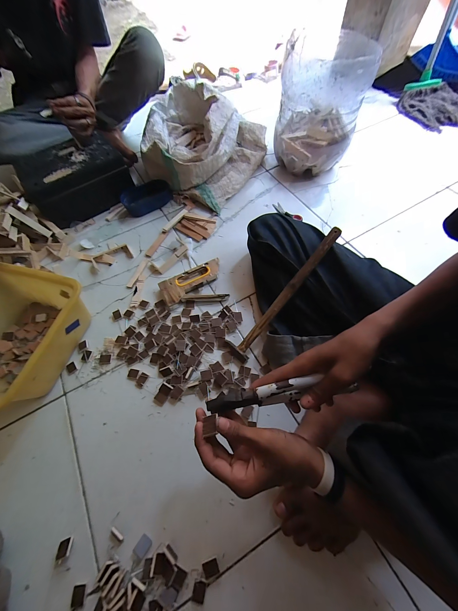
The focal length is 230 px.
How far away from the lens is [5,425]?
18.00 inches

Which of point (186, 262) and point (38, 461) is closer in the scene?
point (38, 461)

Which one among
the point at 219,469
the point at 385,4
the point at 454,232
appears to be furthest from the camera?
the point at 385,4

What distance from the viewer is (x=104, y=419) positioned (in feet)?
1.501

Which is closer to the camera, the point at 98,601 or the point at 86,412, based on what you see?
the point at 98,601

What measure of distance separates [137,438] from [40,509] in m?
0.182

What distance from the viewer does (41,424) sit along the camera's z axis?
18.00 inches

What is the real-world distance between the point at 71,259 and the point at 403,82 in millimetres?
1492

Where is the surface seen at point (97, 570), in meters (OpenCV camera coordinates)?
(-0.204, 0.412, 0.350)

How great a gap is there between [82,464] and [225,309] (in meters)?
0.413

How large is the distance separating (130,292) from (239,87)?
1292 mm

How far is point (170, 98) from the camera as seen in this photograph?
32.72 inches

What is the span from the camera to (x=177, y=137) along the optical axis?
2.795 ft

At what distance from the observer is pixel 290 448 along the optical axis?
0.262 metres

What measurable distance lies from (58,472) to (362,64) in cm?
106.9

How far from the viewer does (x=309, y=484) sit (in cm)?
25.8

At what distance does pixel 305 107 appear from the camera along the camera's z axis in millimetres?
615

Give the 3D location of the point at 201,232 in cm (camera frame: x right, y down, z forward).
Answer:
(-8.1, -22.0, 67.7)

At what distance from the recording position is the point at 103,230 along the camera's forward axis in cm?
70.0

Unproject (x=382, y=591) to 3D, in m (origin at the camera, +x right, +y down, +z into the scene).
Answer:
(0.223, 0.414, 0.326)

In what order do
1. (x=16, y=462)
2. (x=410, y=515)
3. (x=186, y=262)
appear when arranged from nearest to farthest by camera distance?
(x=410, y=515) < (x=16, y=462) < (x=186, y=262)

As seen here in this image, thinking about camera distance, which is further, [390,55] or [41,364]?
[390,55]

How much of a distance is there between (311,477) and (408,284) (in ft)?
1.162
